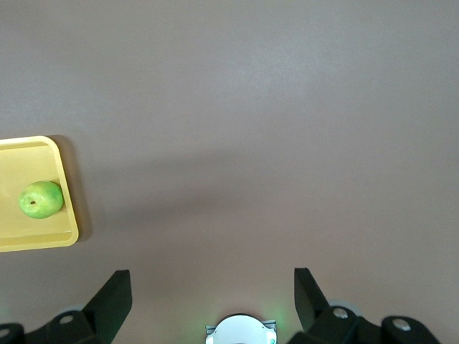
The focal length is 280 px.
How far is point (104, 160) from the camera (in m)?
0.634
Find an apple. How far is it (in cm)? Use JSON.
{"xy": [41, 198], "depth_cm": 59.1}
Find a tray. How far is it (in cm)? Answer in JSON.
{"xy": [29, 159], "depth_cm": 63.2}
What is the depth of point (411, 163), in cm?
62.0
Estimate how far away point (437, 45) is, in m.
0.563
